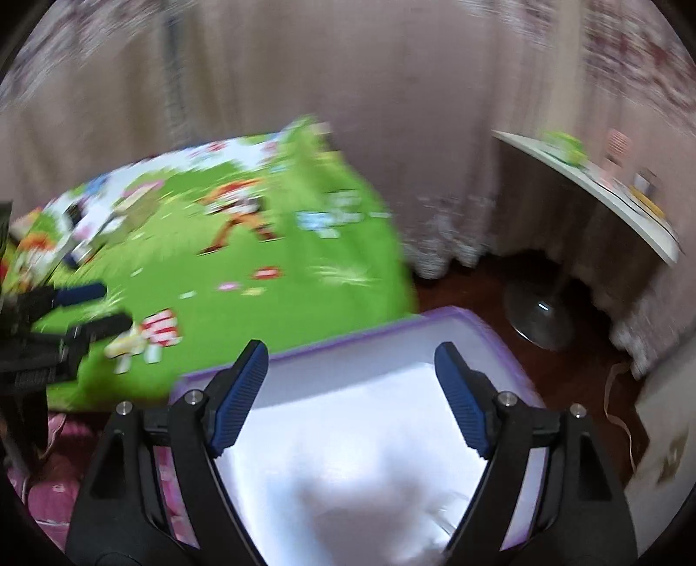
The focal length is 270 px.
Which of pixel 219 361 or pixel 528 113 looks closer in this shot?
pixel 219 361

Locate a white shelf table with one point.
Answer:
[608, 196]

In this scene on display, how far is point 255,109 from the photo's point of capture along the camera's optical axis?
0.572m

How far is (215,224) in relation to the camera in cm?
40.0

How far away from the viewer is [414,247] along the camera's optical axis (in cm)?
98.0

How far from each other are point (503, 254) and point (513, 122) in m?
0.713

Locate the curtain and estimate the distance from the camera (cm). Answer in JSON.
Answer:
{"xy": [391, 108], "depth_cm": 61.1}

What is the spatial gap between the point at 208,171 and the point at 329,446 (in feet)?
2.043

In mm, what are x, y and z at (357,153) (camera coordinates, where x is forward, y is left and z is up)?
(683, -17, 320)

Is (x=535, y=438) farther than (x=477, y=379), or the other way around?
(x=477, y=379)

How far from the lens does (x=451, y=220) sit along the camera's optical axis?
0.886m

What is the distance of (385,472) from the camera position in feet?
0.776

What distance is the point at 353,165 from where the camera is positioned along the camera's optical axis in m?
0.705

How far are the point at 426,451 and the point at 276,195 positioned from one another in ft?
1.535

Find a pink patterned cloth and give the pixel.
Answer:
[44, 470]

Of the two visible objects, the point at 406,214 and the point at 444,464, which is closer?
the point at 444,464

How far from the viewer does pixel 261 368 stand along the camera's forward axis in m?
0.103

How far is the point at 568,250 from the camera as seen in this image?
1078mm

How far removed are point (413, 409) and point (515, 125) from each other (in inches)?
36.81

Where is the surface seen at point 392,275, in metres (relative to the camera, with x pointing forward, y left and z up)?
(0.312, -0.048, -0.005)
